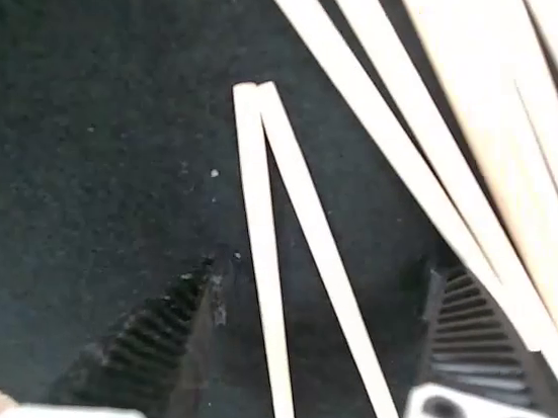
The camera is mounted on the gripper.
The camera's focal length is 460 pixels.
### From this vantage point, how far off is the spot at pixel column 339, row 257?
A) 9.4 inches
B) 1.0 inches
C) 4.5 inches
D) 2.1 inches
C

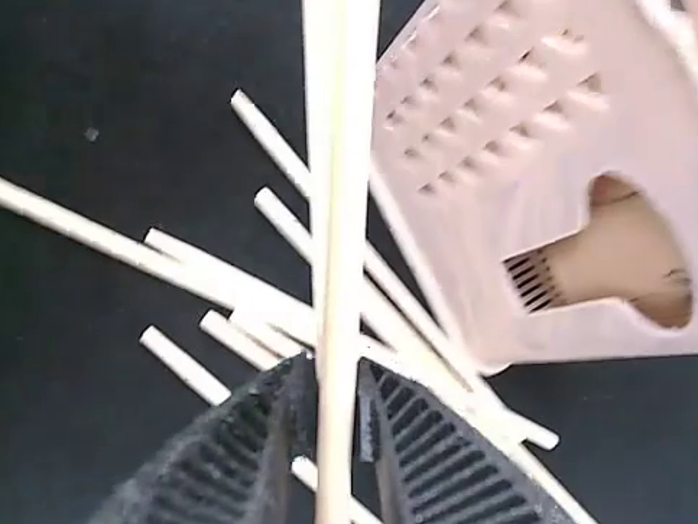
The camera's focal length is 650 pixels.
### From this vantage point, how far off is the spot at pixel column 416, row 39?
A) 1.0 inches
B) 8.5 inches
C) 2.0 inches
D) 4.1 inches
B

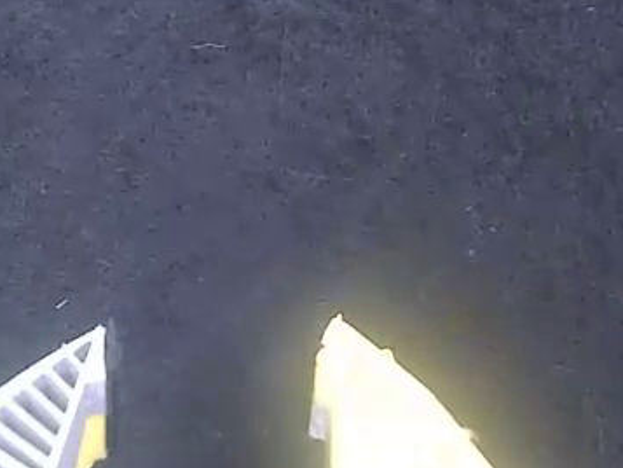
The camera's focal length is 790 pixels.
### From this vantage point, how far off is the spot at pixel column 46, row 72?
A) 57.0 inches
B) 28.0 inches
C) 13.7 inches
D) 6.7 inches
D

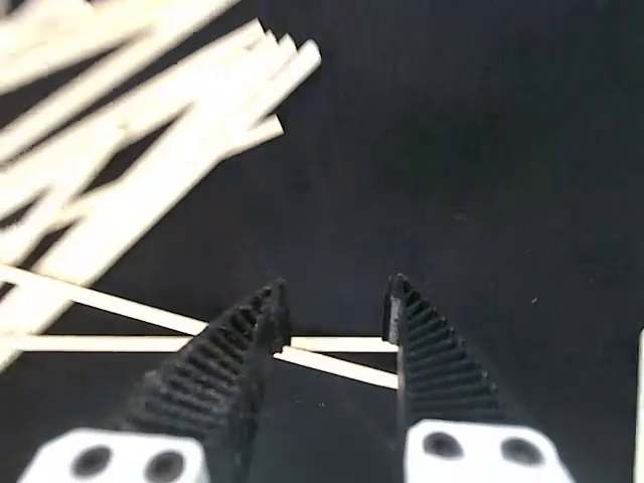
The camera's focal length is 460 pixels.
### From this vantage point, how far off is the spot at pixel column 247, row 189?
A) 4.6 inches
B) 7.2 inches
B

